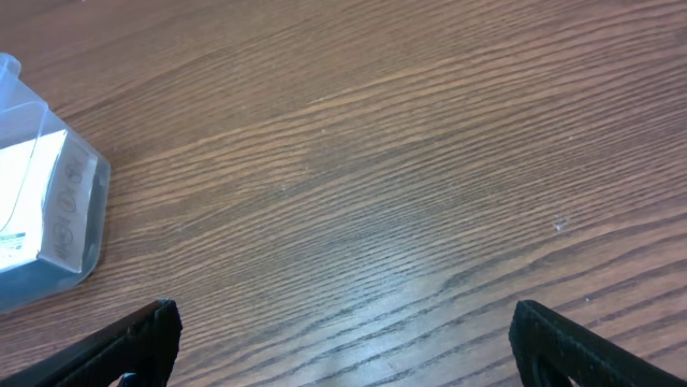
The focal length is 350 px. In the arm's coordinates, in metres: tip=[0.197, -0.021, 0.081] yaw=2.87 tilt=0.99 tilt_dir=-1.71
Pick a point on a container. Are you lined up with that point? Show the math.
Container: at (54, 168)
Spot straight below the gripper: (374, 358)
Gap right in the image ≈ -0.206 m
Gap up in the image ≈ 0.111 m
Image right, in the arm's axes = (cos(yaw), sin(yaw)) = (cos(2.87), sin(2.87)) = (-0.963, 0.268)
Image up, in the arm's axes = (-sin(yaw), cos(yaw)) = (-0.268, -0.963)
Move = gap right × image right + gap up × image up = -0.206 × (-0.963, 0.268) + 0.111 × (-0.268, -0.963) = (0.169, -0.162) m
Target = tip + move = (0.197, -0.021) + (0.169, -0.162) = (0.366, -0.183) m
Length of the move = √(0.169² + (-0.162)²) = 0.234 m
Lined up (within 0.02 m)? 0.234 ≥ 0.02, so no
